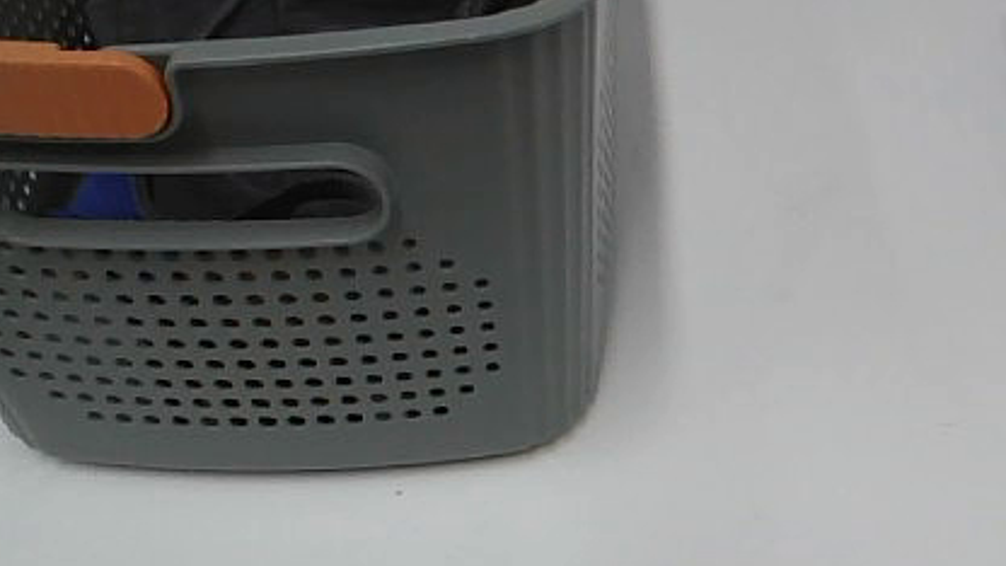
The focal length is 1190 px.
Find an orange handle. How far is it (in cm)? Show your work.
Pixel: (3, 85)
Opposite edges: (4, 137), (10, 43)
Span in the image = √((10 - 4)² + (137 - 43)²) = 94 px
True span ≈ 2.5 cm
Depth = focal length · true span / span in the image = 1190 · 2.5 / 94 = 31.6 cm
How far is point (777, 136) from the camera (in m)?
0.574
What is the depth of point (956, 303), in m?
0.497
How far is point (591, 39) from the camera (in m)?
0.329
